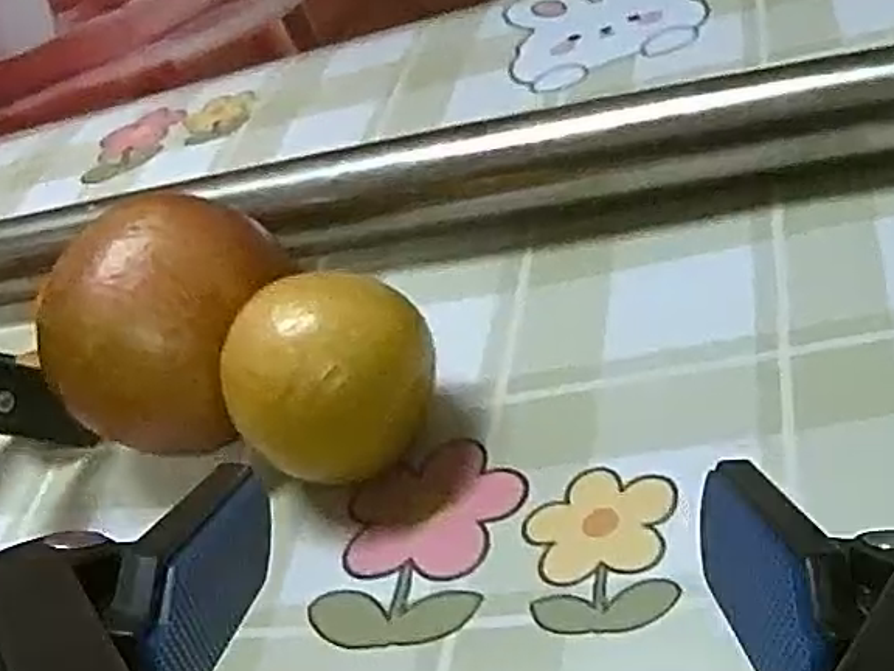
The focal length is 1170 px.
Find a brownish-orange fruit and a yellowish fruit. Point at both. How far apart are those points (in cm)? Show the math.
Brownish-orange fruit: at (145, 294), depth ~ 26.4 cm
Yellowish fruit: at (325, 372), depth ~ 24.2 cm
Offset in the image plane ~ 4.8 cm
Depth offset = 26.4 - 24.2 = 2.2 cm
Distance = sqrt(offset in the image plane**2 + depth offset**2) = sqrt(4.8**2 + 2.2**2) = 5.3 cm
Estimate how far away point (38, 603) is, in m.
0.083
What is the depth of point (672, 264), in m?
0.284
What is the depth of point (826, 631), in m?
0.092
